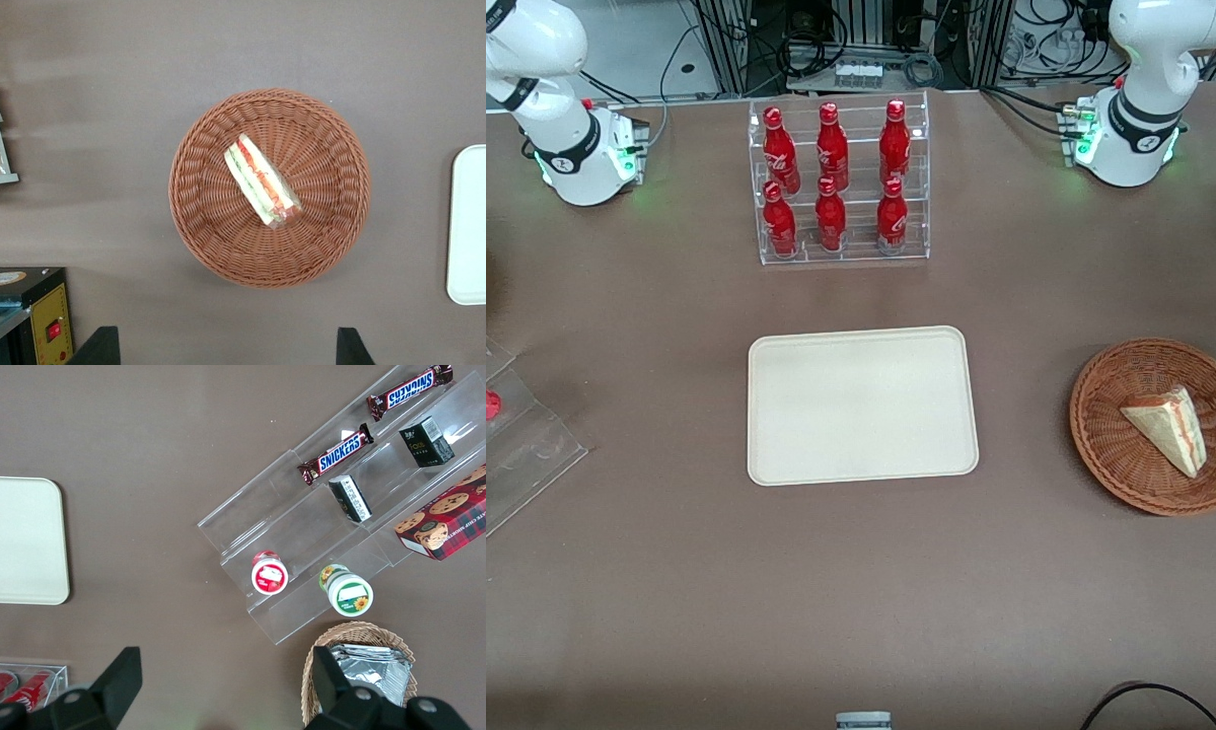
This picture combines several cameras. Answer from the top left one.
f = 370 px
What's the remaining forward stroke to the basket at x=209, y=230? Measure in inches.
16.8
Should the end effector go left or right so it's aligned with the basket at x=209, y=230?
left
